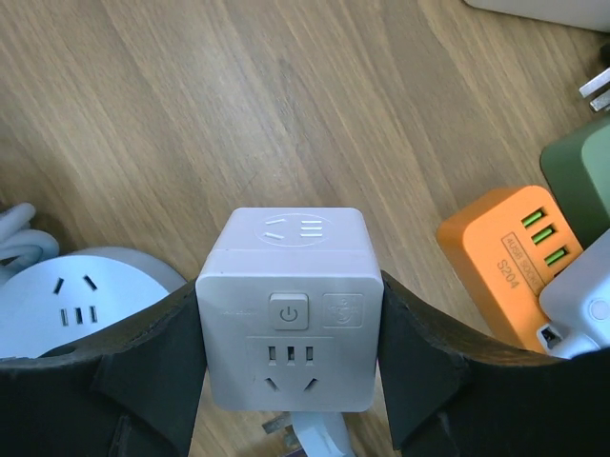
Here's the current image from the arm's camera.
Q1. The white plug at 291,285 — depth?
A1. 4.5 inches

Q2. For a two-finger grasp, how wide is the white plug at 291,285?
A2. 2.2 inches

